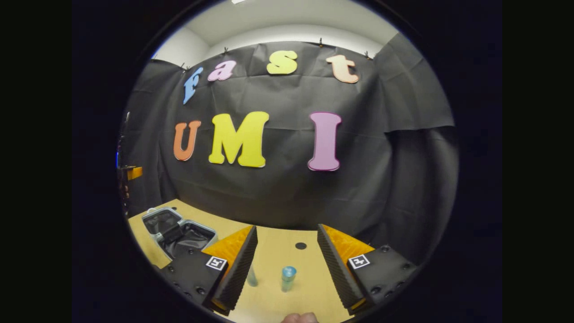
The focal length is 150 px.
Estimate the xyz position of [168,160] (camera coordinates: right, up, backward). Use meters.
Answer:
(-0.665, 0.096, -0.646)

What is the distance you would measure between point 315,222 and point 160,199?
955mm

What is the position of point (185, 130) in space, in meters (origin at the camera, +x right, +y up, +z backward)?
(-0.552, 0.284, -0.652)

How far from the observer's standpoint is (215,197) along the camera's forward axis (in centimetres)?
76.5

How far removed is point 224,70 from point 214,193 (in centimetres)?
82.4

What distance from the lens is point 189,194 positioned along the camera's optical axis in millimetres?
729

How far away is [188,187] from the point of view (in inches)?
28.24

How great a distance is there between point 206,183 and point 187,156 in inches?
8.32

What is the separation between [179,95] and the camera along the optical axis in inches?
23.18

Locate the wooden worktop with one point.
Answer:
(277,251)

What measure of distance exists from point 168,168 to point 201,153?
238mm

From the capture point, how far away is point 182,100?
60.6 centimetres

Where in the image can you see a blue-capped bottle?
(288, 278)

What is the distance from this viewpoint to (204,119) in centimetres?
66.9

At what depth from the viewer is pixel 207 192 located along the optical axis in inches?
29.63

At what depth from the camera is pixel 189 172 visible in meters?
0.708
